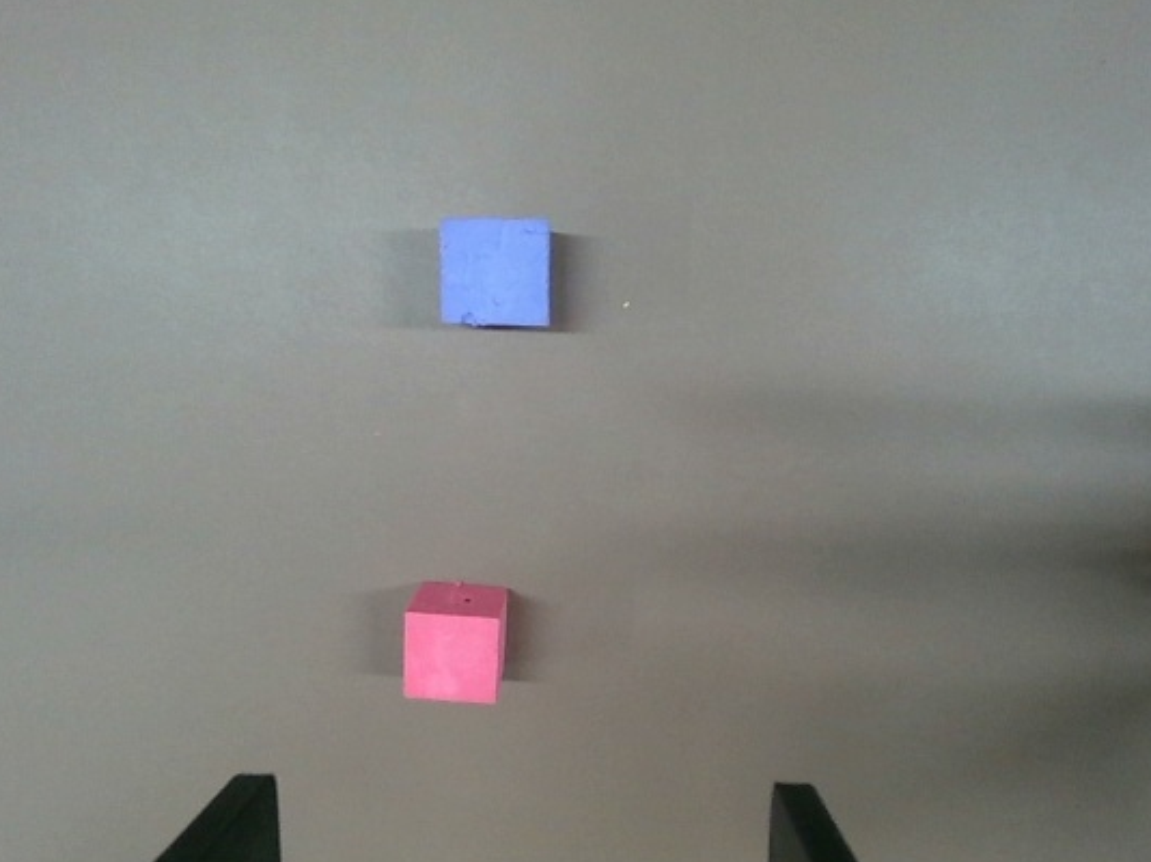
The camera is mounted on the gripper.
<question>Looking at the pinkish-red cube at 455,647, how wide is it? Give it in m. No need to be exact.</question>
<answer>0.06 m.</answer>
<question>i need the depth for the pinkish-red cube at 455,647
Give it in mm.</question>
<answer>530 mm.</answer>
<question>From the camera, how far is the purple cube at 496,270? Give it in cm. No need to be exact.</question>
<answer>48 cm.</answer>
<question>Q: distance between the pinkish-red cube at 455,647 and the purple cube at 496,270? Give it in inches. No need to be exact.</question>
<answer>9 in.</answer>
